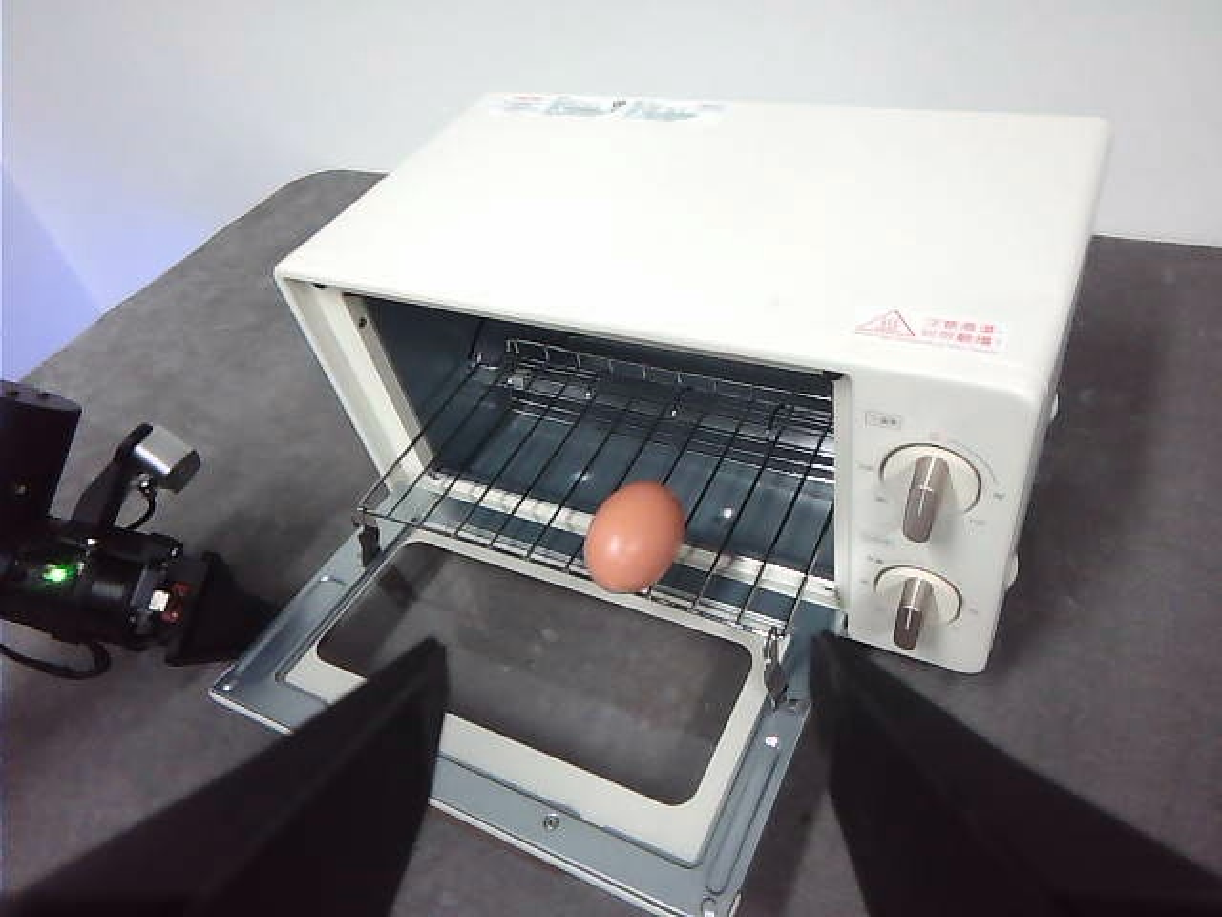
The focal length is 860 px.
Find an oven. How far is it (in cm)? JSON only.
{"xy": [802, 213], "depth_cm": 38.8}
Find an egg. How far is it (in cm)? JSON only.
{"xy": [634, 533], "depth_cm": 40.8}
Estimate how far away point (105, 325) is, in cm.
83.0
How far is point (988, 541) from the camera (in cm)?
34.2
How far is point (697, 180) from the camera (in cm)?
42.5
